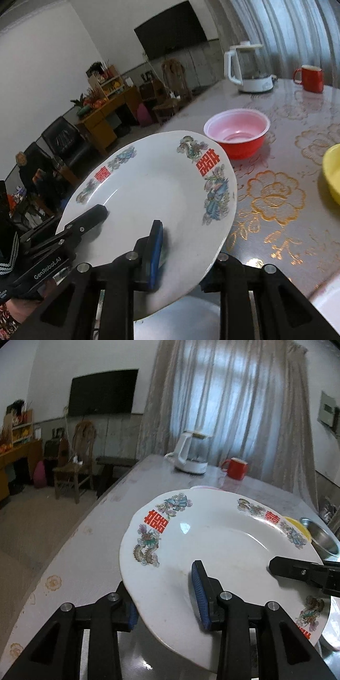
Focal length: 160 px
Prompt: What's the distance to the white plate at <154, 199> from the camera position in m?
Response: 0.160

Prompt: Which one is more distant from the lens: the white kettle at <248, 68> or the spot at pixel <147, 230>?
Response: white kettle at <248, 68>

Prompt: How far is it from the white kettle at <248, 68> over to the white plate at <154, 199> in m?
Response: 0.504

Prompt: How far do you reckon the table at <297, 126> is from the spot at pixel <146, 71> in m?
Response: 2.495

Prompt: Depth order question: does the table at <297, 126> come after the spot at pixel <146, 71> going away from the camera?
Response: no

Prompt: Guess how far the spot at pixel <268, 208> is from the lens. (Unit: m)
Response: 0.165

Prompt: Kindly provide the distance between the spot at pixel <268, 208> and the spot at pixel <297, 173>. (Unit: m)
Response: 0.077

